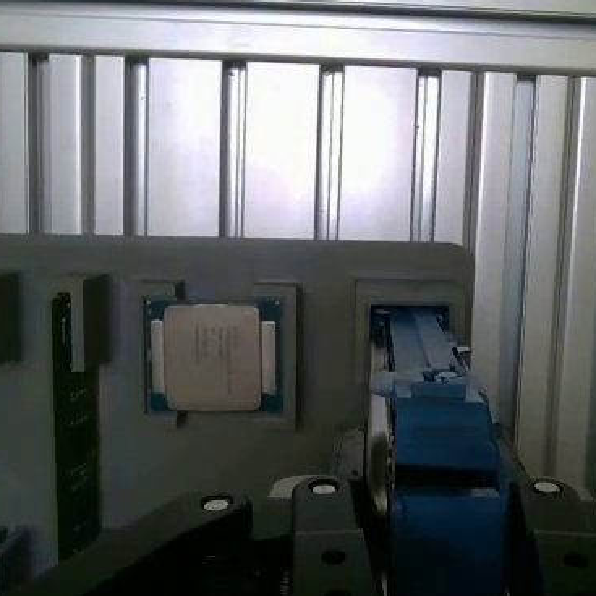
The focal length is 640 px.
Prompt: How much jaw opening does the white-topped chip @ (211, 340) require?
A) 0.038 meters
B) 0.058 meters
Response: A

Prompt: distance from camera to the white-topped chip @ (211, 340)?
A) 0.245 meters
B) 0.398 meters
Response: A

